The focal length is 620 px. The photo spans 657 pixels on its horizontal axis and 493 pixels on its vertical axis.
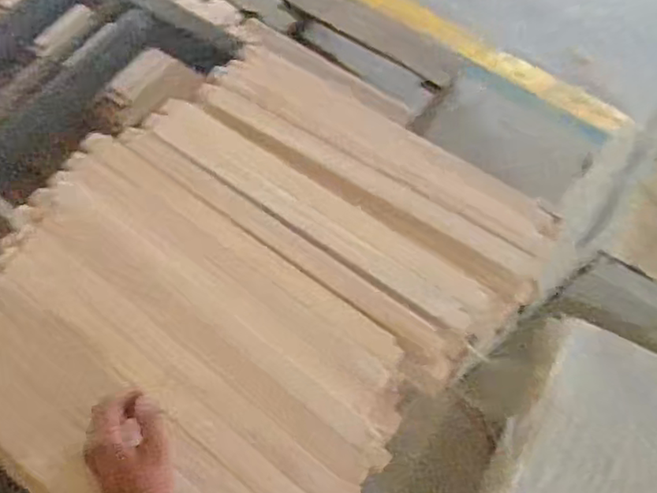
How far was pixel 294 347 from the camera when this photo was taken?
2.050 feet

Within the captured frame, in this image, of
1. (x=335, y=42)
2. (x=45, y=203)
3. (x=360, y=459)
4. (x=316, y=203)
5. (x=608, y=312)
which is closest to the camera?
(x=360, y=459)

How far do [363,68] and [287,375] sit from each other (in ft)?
4.713

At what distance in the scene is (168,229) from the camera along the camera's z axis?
66.5 centimetres

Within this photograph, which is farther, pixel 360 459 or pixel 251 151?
pixel 251 151

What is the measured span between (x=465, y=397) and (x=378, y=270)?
0.651 meters

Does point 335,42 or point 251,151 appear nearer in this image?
point 251,151

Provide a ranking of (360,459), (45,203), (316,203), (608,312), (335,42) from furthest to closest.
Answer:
1. (335,42)
2. (608,312)
3. (316,203)
4. (45,203)
5. (360,459)

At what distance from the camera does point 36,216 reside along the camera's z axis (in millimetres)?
644

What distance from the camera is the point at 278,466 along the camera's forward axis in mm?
551

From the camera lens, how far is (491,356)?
1.180 metres

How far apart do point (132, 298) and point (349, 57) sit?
1.471m

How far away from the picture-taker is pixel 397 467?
1303 millimetres

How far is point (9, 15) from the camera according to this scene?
3.176ft

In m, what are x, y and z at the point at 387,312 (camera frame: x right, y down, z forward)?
(0.060, 0.071, 0.656)

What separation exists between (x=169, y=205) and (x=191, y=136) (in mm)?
97

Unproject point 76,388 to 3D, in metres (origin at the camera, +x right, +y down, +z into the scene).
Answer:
(-0.244, 0.137, 0.565)

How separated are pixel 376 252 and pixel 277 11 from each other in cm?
142.1

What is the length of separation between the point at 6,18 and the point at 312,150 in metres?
0.587

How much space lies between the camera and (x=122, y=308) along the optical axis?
596 mm

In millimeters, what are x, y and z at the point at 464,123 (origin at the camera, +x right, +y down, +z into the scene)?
(370, -335, 1823)

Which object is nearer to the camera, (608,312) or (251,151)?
(251,151)

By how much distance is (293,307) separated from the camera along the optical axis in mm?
648
